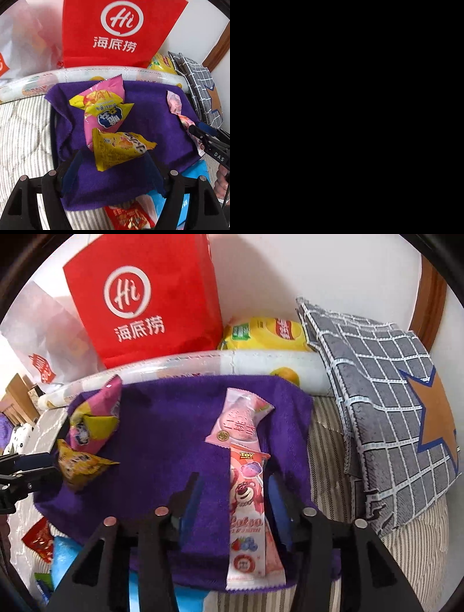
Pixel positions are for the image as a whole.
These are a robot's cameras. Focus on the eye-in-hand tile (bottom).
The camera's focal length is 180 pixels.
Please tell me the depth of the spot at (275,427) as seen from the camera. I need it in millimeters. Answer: It's roughly 169 mm from the lens.
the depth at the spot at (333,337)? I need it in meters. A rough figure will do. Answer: About 0.16 m from the camera.
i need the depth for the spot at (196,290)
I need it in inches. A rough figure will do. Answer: The camera is 6 in from the spot at (196,290).
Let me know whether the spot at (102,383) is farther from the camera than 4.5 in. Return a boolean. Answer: true
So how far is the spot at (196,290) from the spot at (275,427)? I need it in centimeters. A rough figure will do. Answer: They're about 19 cm apart.
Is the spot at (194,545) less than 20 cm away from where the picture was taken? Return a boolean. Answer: true
